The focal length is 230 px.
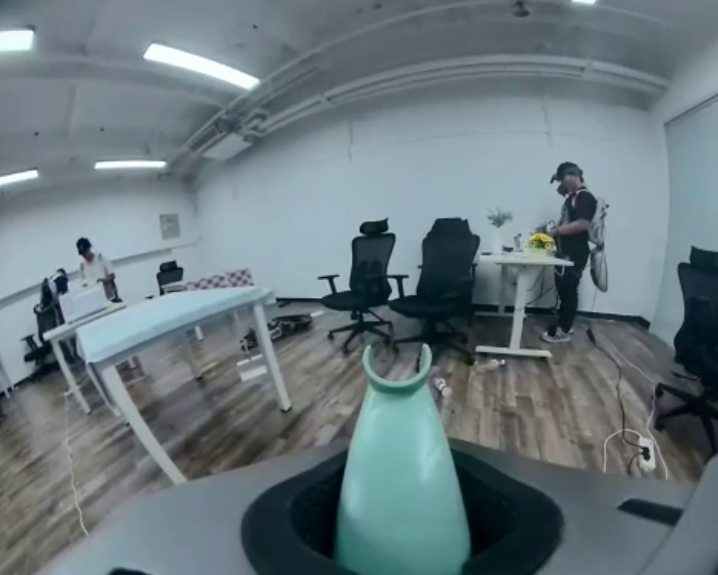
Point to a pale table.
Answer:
(163,317)

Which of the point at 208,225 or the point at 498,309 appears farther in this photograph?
the point at 208,225

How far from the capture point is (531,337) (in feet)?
5.768

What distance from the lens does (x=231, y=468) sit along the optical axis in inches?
34.48

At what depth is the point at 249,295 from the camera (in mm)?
1114

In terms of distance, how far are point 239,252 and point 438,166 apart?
13.007 feet

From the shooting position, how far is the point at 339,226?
11.187 feet

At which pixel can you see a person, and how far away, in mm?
(574, 232), 1394 mm

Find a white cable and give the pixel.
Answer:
[626, 431]

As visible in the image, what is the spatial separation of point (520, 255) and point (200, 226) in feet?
20.561

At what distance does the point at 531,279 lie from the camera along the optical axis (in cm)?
231.3

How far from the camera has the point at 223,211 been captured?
462.0 cm

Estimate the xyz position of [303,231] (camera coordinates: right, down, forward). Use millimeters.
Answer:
(-883, -898, 3736)

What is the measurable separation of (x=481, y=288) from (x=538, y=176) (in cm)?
148.5

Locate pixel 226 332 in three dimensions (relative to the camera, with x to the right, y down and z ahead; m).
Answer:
(-1.777, 0.552, 2.925)

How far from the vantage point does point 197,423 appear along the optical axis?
1.213 metres

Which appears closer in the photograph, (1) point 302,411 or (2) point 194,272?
(1) point 302,411

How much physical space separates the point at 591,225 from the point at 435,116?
216.4 centimetres

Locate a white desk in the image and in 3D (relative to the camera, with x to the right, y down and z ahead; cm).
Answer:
[518,262], at (99.1, -19.2, 126.2)

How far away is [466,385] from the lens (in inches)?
50.44

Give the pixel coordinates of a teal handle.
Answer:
(397, 471)

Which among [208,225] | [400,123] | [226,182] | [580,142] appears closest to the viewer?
[580,142]
